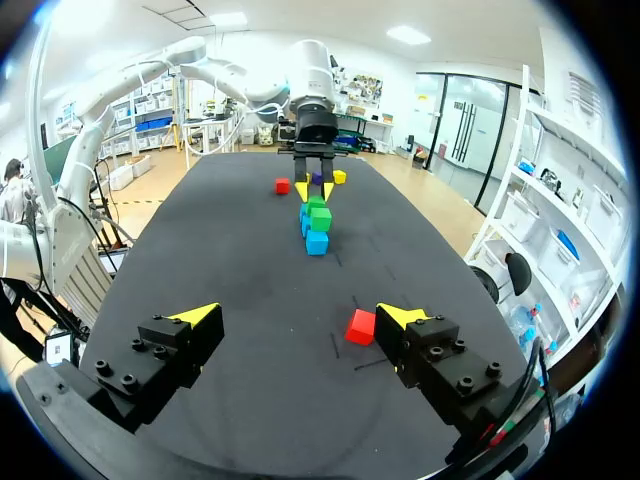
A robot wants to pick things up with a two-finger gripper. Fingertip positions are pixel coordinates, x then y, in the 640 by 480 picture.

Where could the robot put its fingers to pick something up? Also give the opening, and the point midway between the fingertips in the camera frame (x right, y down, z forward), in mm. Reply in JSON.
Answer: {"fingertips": [[297, 219], [332, 218]], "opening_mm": 66, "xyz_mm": [16, -25, 381]}

